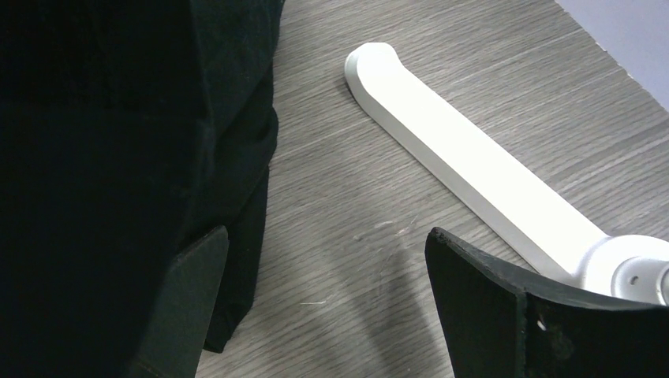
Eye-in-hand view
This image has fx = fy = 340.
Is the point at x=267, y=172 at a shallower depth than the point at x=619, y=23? Yes
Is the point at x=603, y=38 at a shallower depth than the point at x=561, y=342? No
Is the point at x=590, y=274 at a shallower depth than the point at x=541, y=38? Yes
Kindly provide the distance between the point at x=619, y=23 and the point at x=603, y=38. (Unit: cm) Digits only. 1.3
